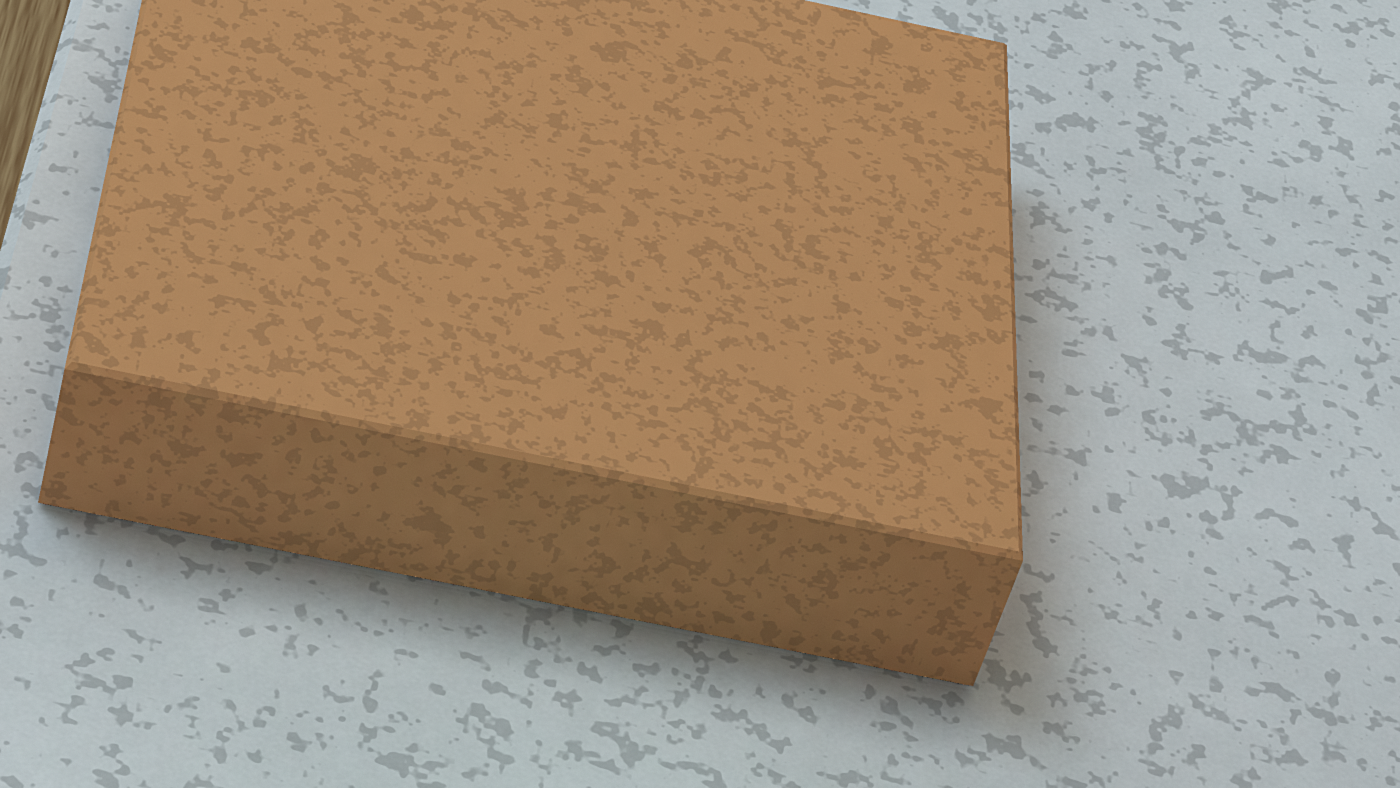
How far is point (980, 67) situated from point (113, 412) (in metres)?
0.16

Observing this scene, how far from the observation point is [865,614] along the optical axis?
61.6 centimetres

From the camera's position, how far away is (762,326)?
63.1 centimetres

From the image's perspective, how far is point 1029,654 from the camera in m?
0.63

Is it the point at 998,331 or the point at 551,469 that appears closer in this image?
the point at 551,469

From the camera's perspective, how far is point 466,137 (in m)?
0.65

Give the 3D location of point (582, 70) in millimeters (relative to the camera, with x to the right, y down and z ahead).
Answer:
(-17, -47, 664)

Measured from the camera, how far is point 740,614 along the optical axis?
0.62 m

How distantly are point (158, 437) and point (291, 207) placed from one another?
0.143 feet

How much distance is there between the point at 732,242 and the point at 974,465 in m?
0.05

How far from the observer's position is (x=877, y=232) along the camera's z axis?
652 mm

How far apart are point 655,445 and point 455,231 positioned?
0.153 feet

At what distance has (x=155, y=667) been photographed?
1.941 feet

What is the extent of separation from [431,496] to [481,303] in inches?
1.21

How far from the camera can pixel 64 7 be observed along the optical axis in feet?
5.95

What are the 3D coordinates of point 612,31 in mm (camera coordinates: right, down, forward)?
(-13, -53, 673)

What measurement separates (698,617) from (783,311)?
4.6 cm

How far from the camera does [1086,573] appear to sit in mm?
649

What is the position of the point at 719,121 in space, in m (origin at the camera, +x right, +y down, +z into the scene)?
(0.003, -0.040, 0.663)
